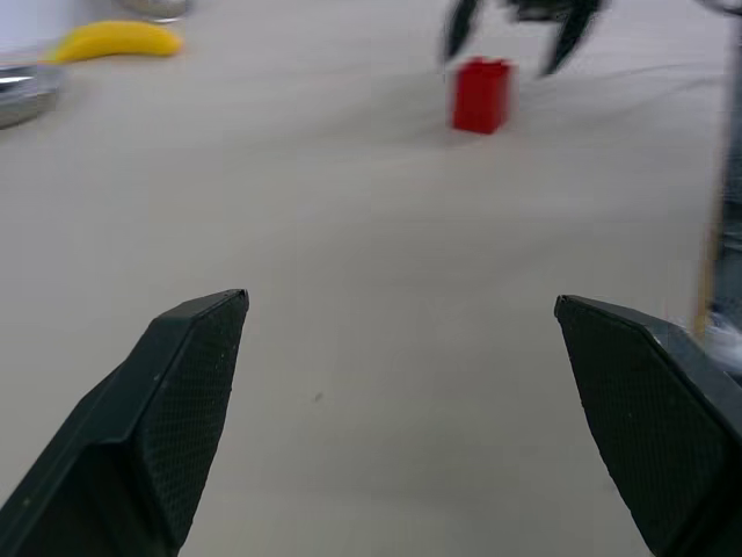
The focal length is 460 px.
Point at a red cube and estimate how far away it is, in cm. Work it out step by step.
Location: (482, 80)
Opposite edges: (478, 133), (485, 60)
Apparent size = √((485 - 478)² + (133 - 60)²) = 73 px
Physical size ≈ 4.8 cm
Depth = focal length × physical size / apparent size = 460 × 4.8 / 73 = 30.2 cm
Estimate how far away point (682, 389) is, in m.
0.063
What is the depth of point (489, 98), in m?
0.311
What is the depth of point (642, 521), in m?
0.069
